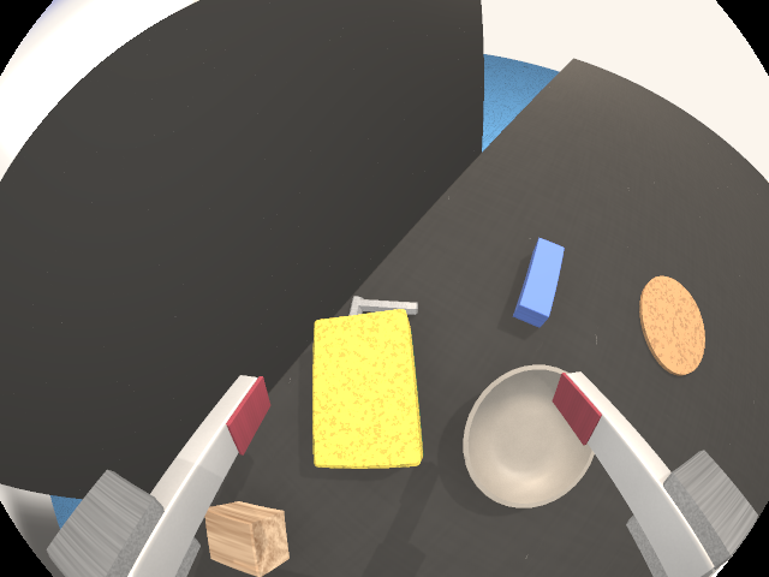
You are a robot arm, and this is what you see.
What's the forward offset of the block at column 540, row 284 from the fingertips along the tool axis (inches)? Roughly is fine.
4 in
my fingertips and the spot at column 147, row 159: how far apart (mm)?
445 mm
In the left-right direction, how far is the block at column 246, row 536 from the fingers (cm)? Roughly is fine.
left: 10 cm
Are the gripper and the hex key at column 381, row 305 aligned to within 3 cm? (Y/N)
Y
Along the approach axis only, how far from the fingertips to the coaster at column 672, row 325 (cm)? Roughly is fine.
6 cm
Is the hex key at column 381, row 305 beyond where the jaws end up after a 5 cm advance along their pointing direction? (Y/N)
Y
